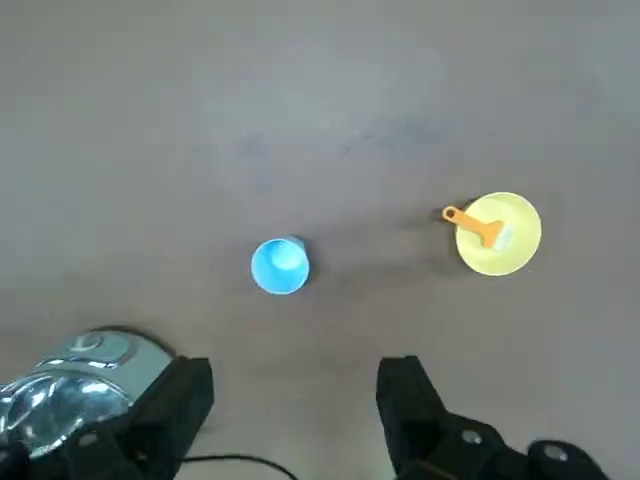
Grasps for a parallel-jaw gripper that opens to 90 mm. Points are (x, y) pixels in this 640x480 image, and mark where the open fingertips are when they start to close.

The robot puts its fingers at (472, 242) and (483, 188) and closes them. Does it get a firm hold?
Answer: No

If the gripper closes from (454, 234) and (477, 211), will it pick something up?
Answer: No

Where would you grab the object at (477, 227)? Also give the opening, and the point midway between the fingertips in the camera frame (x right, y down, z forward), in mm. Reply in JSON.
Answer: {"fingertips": [[466, 233], [482, 214]], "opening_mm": 36, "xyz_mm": [224, -29, 571]}

